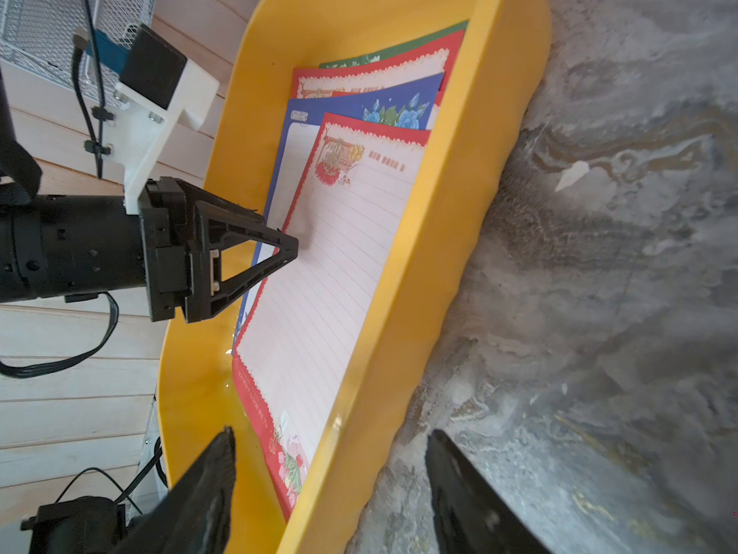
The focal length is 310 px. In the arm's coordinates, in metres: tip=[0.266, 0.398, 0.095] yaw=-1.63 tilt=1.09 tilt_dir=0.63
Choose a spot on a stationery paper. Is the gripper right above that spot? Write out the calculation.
Stationery paper: at (299, 335)
Where the gripper would land: (466, 424)
Gap right in the picture ≈ -0.126 m
Gap up in the picture ≈ 0.047 m
Picture right, in the arm's axes = (cos(yaw), sin(yaw)) = (cos(-1.63), sin(-1.63)) = (-0.059, -0.998)
Picture up, in the arm's axes = (-sin(yaw), cos(yaw)) = (0.998, -0.059)
Move = gap right × picture right + gap up × picture up = -0.126 × (-0.059, -0.998) + 0.047 × (0.998, -0.059) = (0.054, 0.123) m
Target = tip + move = (0.266, 0.398) + (0.054, 0.123) = (0.320, 0.521) m
Length of the move = √(0.054² + 0.123²) = 0.134 m
Lined up (within 0.02 m)? 0.134 ≥ 0.02, so no
